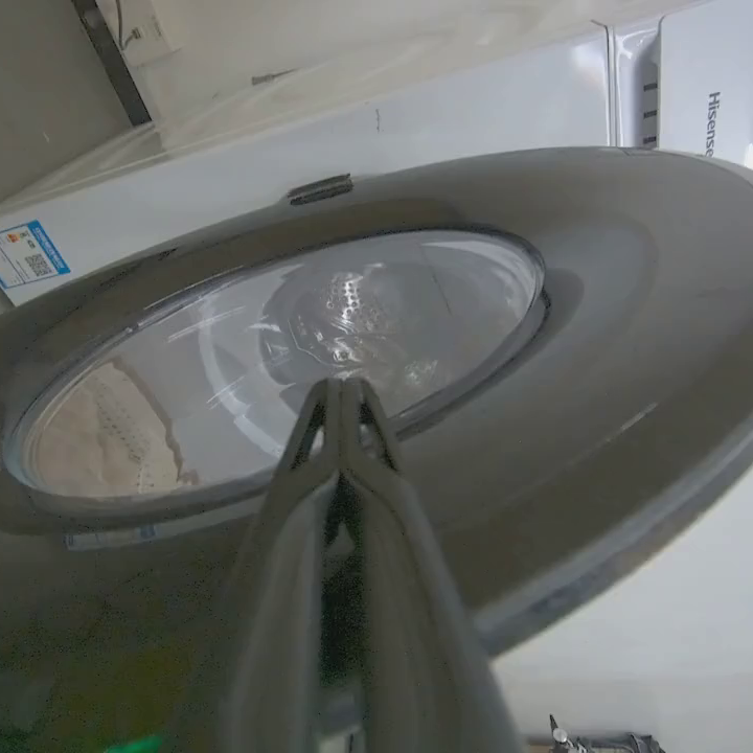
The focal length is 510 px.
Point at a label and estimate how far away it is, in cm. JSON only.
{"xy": [17, 254], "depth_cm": 61.6}
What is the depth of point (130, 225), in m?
0.566
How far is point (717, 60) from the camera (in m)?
0.485
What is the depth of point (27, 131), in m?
0.728
